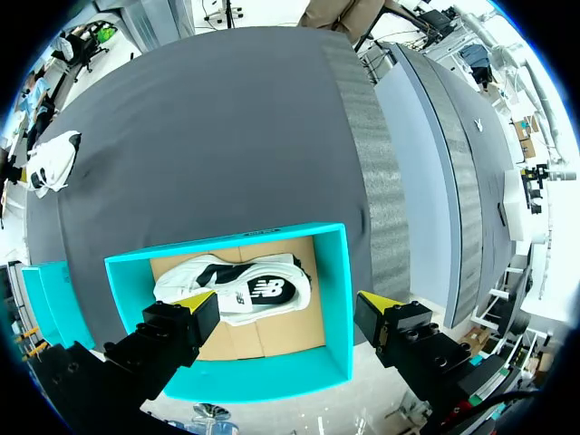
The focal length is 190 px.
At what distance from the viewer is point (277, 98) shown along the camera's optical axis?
0.372m

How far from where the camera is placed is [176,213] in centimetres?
33.9

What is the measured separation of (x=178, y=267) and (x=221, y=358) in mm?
242

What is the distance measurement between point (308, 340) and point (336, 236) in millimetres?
274

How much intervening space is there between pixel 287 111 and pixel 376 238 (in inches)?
13.89

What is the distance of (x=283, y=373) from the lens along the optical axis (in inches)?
11.74

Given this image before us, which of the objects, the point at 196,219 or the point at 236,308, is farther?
the point at 196,219

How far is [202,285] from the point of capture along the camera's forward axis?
0.274 metres

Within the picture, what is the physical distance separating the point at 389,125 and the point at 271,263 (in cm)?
86.4

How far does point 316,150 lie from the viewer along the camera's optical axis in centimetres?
38.4

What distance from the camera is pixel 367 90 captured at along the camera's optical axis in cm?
41.2

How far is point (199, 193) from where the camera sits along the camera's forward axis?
13.68 inches

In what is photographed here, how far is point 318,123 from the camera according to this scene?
386 millimetres

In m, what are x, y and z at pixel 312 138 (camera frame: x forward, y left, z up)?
(0.383, -0.051, 0.181)

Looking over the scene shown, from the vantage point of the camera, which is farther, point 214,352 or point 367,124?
point 367,124

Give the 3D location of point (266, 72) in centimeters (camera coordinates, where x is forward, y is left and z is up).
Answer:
(36.8, 5.4, 37.5)

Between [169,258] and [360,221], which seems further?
[360,221]

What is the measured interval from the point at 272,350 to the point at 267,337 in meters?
0.039

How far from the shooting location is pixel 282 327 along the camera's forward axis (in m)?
0.366

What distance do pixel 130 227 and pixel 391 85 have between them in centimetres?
110.3

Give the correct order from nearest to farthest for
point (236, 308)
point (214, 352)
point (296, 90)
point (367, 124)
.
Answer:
point (236, 308)
point (214, 352)
point (296, 90)
point (367, 124)

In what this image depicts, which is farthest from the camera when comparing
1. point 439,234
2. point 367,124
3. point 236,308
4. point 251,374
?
point 439,234

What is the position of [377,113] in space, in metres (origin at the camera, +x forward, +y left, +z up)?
(0.415, -0.239, 0.292)
